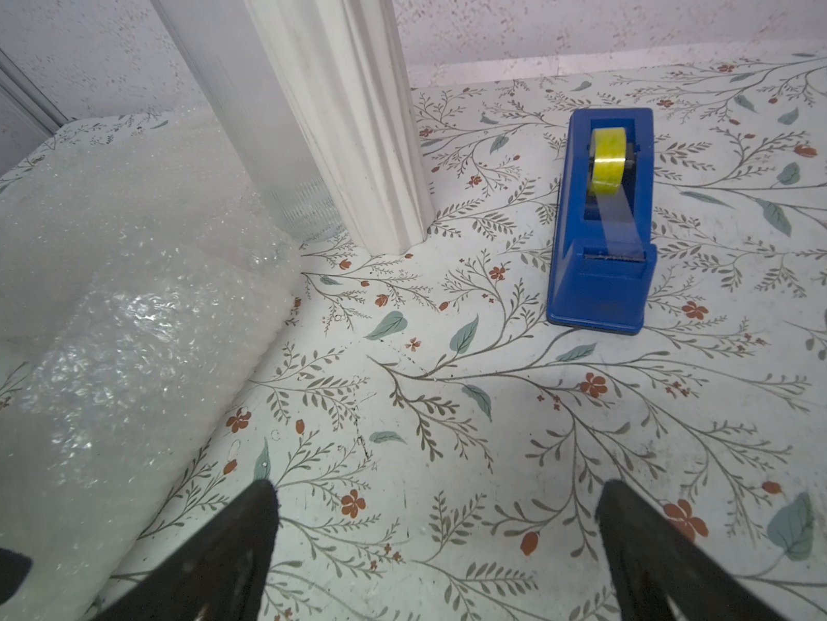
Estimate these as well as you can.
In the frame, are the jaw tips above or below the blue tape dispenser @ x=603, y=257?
below
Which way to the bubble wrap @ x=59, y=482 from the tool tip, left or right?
left
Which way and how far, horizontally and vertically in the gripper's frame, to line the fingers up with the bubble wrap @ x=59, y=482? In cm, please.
left 19.9 cm, down 7.0 cm
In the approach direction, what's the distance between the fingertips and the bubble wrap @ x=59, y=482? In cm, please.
5.9 cm
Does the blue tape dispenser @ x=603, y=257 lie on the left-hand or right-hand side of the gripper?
right
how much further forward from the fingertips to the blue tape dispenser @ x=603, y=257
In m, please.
0.124 m
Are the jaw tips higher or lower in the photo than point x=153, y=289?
lower
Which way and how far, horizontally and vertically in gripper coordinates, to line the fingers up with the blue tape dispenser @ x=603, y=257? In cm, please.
right 9.1 cm, up 2.3 cm
